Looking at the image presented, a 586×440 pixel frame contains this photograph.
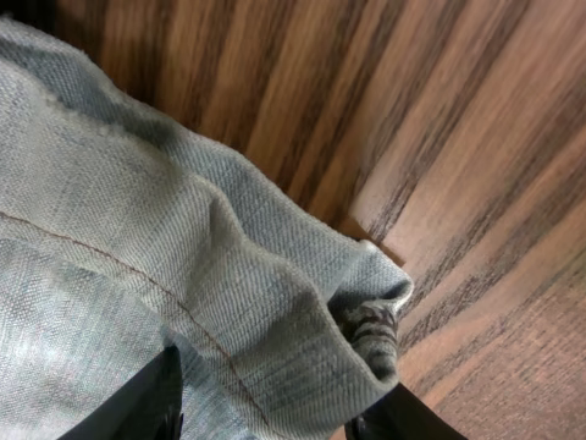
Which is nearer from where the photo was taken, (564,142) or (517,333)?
(564,142)

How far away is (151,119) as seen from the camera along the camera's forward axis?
59 millimetres

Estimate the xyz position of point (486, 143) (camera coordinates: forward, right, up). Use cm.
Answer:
(6.9, 3.3, 1.3)

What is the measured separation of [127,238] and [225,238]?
17 millimetres

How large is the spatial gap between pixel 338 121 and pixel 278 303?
0.106ft

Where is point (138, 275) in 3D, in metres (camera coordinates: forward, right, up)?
(0.070, -0.028, -0.010)

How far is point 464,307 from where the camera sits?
0.299 feet

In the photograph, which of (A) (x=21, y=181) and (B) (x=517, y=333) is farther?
(B) (x=517, y=333)

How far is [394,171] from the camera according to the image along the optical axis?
71 millimetres

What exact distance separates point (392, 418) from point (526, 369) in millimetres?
63

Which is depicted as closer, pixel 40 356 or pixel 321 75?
pixel 321 75

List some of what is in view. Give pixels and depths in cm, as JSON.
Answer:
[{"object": "bunched hem", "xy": [62, 245], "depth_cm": 6.7}]

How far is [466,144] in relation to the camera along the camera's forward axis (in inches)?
2.72

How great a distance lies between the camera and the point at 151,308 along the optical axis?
2.88 inches

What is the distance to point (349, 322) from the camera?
8.0 centimetres

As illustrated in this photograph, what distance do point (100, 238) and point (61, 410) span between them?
6.2 centimetres

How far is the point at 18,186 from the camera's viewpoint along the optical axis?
0.062 m

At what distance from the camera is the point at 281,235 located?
7.1 cm
